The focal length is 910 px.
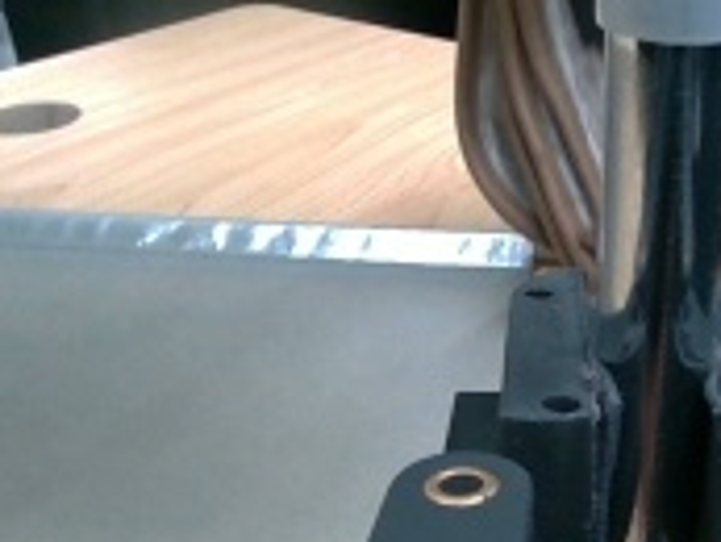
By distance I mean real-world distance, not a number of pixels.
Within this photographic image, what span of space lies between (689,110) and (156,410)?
0.242 meters

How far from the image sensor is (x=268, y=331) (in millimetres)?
328

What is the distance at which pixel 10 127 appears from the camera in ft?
1.699

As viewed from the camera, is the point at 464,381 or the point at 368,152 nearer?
the point at 464,381

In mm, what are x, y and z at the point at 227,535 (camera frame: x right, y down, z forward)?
(-33, 69, 244)

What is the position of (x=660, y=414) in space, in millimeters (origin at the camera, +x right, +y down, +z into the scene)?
(29, 14, 84)

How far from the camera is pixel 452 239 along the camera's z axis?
0.375 m

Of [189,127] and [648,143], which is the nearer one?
[648,143]

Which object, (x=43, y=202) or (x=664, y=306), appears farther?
(x=43, y=202)

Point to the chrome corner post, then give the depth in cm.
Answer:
(664, 173), 7.8 cm

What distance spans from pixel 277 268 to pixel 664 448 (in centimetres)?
28.9

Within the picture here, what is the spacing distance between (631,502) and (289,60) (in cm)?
54.9

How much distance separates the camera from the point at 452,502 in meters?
0.070

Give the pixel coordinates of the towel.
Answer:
[514,64]

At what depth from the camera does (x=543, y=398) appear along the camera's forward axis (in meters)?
0.081

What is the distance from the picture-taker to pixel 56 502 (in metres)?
0.261

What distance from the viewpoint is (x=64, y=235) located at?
1.298 feet

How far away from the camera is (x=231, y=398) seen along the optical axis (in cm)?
29.6

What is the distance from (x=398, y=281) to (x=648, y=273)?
27.1 cm
